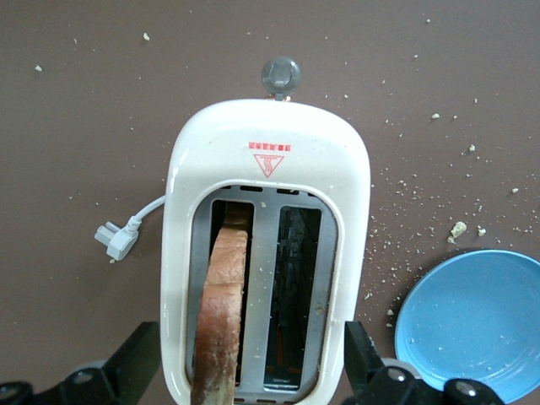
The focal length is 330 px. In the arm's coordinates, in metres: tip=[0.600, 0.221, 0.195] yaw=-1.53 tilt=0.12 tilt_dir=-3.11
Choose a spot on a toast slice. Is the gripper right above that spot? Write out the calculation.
Toast slice: pixel (221, 312)
Where the gripper would land: (256, 288)
Gap right in the picture: about -0.011 m
Gap up in the picture: about 0.022 m, ignoring height (the point only appears below the landing spot because of the viewpoint)
Picture right, in the arm's axes = (cos(yaw), sin(yaw)) = (cos(-1.53), sin(-1.53)) = (0.041, -0.999)
Picture up, in the arm's axes = (-sin(yaw), cos(yaw)) = (0.999, 0.041)
Move = gap right * picture right + gap up * picture up = -0.011 * (0.041, -0.999) + 0.022 * (0.999, 0.041) = (0.022, 0.012) m
New position = tip + move = (0.600, 0.221) + (0.022, 0.012) = (0.622, 0.233) m
Distance to move = sqrt(0.022^2 + 0.012^2) = 0.025 m
Lined up (within 0.02 m)? 0.025 >= 0.02, so no
